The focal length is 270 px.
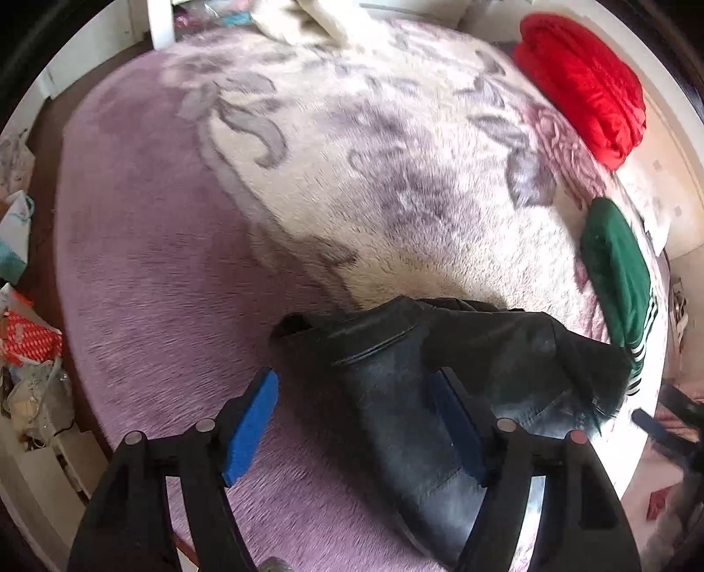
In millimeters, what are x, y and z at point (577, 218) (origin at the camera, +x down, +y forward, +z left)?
(-139, 343, -391)

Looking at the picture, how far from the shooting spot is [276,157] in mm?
233

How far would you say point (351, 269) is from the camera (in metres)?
0.229

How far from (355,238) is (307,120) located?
15.5 centimetres

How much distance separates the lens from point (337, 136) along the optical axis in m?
0.258

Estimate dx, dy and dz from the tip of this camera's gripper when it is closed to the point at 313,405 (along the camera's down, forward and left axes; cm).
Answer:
(4.3, 5.4, 2.9)

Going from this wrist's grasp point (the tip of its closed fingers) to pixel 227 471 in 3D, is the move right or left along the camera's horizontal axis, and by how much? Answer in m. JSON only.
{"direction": "left", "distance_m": 0.035}

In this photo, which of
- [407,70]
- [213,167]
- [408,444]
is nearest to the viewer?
[408,444]

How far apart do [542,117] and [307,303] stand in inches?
25.93

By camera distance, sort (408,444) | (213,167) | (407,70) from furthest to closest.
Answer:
(407,70) → (213,167) → (408,444)

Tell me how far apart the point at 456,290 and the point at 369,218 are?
0.349 feet

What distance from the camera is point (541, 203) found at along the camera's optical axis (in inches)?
12.61

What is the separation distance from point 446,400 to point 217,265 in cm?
18.5

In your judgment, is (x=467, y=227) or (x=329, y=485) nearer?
(x=329, y=485)

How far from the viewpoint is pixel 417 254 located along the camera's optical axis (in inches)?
9.84

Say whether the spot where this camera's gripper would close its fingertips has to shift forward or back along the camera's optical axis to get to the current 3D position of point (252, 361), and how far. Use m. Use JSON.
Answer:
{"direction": "forward", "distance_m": 0.055}

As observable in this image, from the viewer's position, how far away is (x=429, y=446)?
142 mm

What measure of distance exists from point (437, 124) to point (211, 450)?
402mm

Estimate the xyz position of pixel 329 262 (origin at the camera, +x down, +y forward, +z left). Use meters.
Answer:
(-0.029, 0.224, 0.019)

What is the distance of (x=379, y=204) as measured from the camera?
0.254m

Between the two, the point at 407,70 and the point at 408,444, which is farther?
the point at 407,70

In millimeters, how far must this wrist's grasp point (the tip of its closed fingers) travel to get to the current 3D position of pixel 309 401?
74

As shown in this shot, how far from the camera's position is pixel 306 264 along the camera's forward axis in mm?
218

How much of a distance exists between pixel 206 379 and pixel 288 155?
21.3 cm

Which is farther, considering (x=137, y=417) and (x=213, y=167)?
(x=213, y=167)

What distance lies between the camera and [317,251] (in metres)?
0.224

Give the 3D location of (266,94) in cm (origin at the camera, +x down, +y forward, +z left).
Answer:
(-24.5, 25.0, 10.4)
